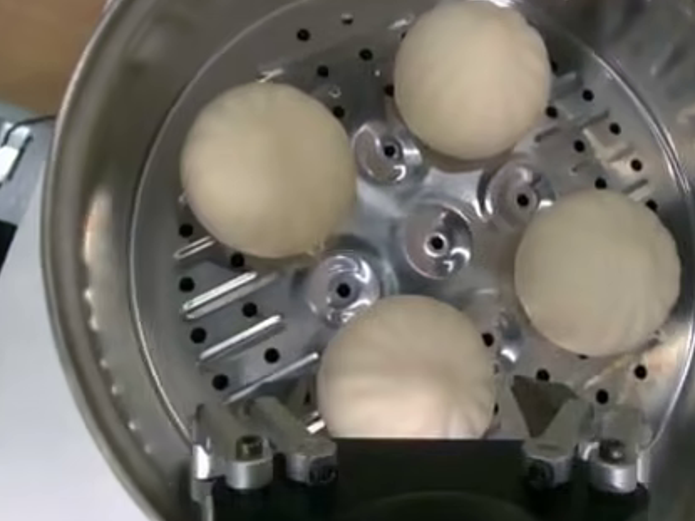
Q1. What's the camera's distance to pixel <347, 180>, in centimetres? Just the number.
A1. 23.6

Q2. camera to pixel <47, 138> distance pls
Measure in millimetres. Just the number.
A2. 946

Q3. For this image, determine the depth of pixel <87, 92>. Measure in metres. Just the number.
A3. 0.197

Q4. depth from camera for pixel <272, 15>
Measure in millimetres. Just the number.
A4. 274

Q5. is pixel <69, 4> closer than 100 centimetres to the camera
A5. no

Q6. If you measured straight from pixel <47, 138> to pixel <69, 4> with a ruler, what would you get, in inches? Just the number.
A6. 16.4

